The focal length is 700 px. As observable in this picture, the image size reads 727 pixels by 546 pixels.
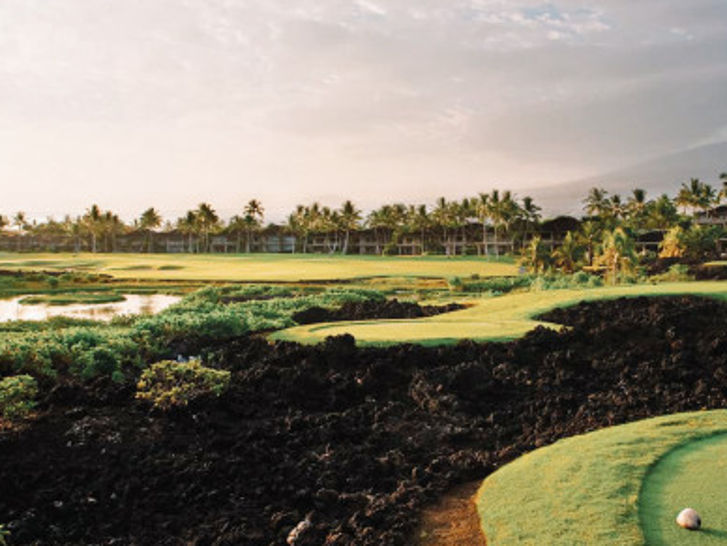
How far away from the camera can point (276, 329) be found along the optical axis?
21446 millimetres

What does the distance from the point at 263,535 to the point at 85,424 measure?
486 cm

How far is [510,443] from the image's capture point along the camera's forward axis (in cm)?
1022

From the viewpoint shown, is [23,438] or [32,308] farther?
[32,308]

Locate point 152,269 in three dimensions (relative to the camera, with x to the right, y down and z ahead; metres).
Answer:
(-22.69, -0.48, 78.70)

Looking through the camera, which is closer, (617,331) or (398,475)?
(398,475)

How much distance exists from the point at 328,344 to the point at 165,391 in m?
4.71

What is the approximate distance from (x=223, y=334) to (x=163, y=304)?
74.7 ft

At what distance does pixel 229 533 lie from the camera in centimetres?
780

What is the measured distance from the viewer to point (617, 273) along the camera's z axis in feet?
138

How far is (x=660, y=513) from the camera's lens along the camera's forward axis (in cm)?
649

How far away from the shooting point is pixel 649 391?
39.7 feet

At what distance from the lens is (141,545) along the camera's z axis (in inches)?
309

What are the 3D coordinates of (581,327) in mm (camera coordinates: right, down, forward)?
(5697, 1425, 17709)

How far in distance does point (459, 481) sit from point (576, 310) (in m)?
13.6

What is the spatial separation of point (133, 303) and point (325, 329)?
25936 millimetres

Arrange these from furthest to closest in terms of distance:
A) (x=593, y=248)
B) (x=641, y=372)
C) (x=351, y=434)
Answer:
(x=593, y=248), (x=641, y=372), (x=351, y=434)

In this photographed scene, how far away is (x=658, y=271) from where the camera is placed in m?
50.1

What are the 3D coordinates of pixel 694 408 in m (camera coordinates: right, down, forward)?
(5.40, 2.21, 10.95)

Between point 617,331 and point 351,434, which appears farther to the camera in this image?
point 617,331

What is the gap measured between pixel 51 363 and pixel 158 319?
526 cm

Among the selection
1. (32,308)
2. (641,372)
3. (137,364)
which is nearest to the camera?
(641,372)

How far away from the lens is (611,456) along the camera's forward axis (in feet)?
26.7
